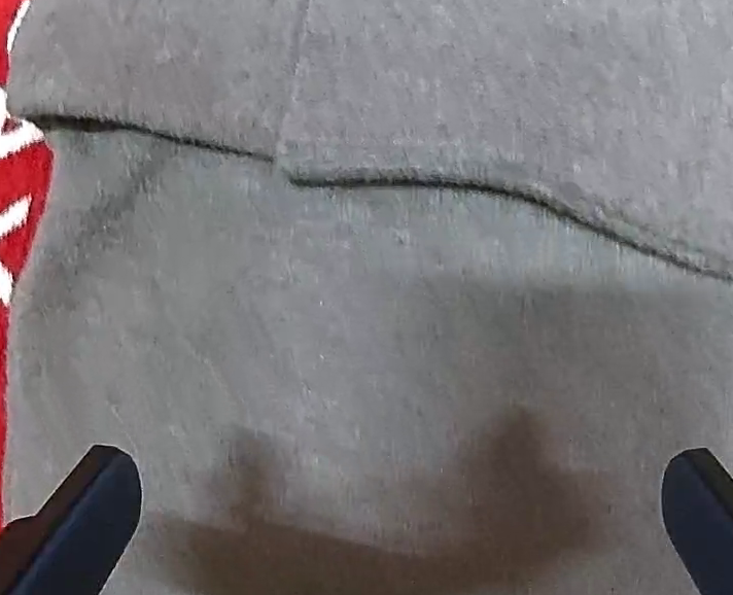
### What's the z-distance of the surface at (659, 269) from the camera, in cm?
~16.6 centimetres

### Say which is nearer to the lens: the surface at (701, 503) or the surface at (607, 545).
the surface at (701, 503)

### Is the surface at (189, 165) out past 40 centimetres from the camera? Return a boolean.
false

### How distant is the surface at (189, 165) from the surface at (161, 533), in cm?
~10.6 centimetres

